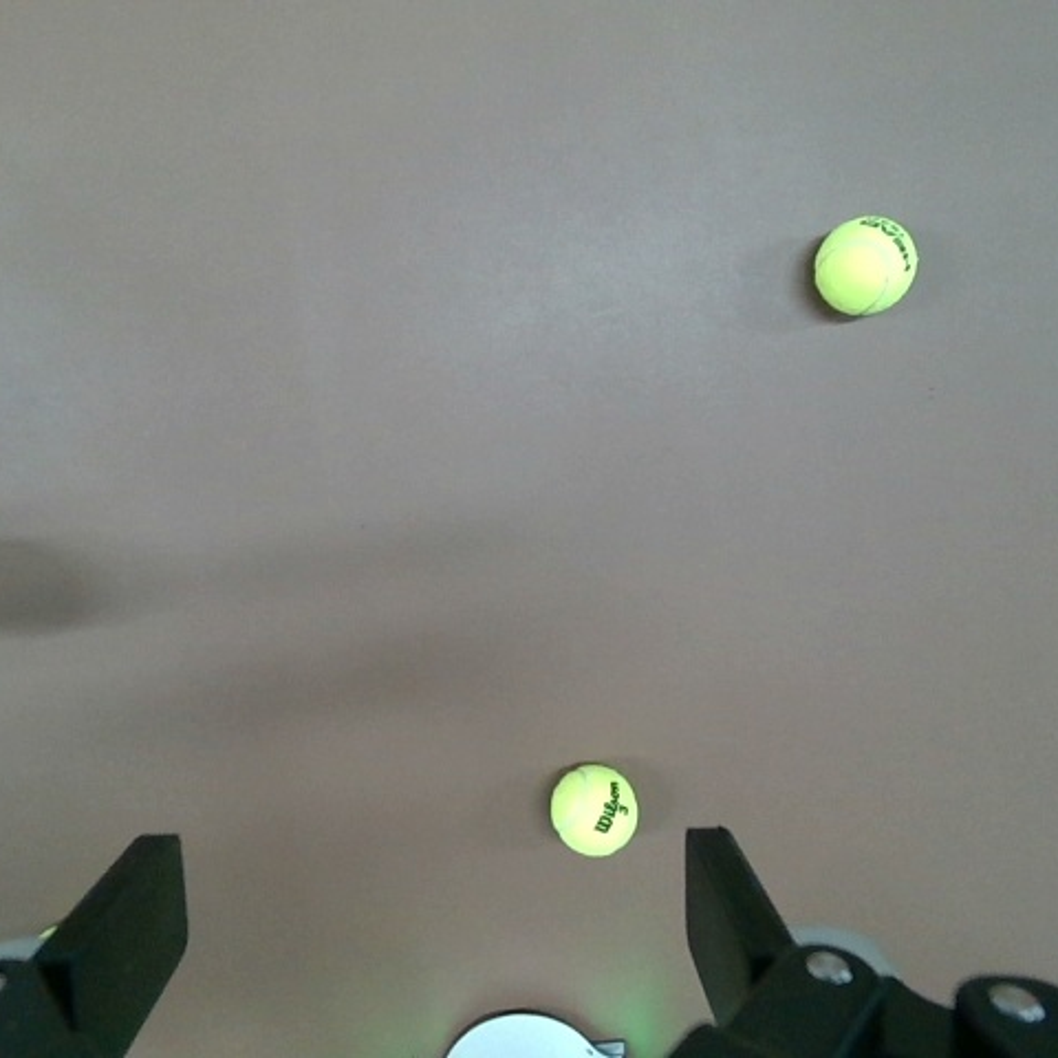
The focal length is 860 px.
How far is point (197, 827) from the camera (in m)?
0.721
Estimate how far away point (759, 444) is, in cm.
65.7
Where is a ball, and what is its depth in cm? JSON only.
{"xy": [867, 258], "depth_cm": 57.8}
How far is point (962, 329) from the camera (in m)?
0.639
